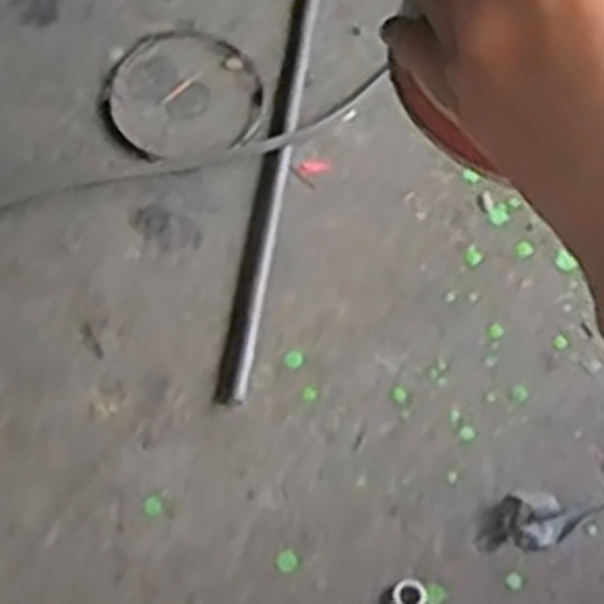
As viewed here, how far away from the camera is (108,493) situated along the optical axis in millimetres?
639

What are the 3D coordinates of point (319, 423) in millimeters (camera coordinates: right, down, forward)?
(10, 67, 666)

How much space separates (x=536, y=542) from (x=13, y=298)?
321mm

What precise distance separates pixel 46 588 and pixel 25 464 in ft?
0.23

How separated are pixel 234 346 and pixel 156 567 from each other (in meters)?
0.14

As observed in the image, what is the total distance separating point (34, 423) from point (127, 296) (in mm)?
95

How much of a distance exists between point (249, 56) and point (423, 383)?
245 mm

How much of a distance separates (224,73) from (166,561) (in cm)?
31.5

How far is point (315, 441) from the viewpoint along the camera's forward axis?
66.1cm

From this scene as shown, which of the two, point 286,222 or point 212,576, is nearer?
point 212,576

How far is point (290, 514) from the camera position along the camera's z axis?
0.64m

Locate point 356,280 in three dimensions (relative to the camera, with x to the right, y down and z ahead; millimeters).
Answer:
(31, -12, 699)

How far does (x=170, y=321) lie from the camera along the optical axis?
0.69m

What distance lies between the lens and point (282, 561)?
2.064ft

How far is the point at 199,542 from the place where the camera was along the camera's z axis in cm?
63.1

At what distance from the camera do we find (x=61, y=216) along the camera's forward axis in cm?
71.9

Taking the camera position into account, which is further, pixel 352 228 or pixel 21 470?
pixel 352 228

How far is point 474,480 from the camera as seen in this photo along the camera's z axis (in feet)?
2.15

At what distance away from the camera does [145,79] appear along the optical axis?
767 mm

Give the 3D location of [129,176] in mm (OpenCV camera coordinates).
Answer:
(-105, -76, 732)
